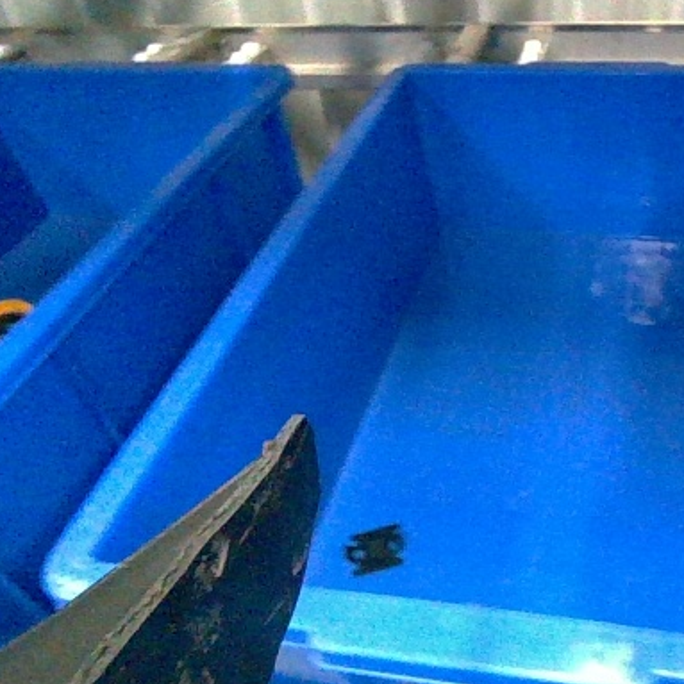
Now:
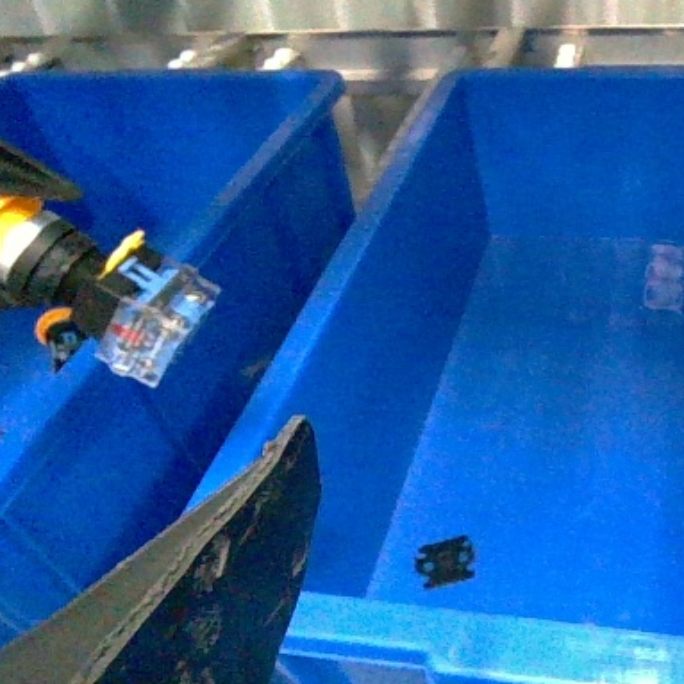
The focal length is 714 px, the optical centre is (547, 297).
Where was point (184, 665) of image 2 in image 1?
on the gripper
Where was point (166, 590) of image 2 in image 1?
on the gripper
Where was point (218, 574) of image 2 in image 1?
on the gripper
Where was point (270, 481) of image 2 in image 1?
on the gripper
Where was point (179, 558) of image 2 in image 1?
on the gripper
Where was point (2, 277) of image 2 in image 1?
out of view
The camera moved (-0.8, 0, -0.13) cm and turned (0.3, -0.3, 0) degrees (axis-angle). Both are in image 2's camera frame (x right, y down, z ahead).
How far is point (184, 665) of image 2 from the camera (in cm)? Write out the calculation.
Same point in image 1: it moves with the camera, so can't triangulate
Depth by eye: about 7.1 cm
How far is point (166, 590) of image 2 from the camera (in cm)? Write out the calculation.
Same point in image 1: it moves with the camera, so can't triangulate
Depth by eye: about 6.9 cm
